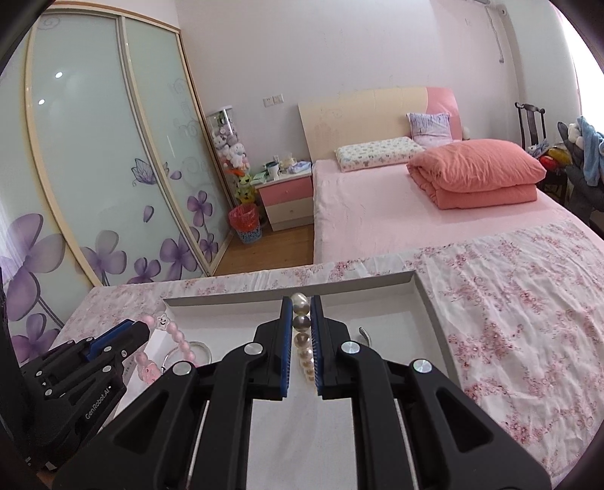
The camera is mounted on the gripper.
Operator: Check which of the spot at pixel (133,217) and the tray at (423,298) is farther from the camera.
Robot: The spot at pixel (133,217).
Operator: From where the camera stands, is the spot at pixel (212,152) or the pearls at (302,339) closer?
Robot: The pearls at (302,339).
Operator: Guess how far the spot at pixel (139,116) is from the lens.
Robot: 1036 millimetres.
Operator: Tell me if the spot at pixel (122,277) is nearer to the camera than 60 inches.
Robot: Yep.
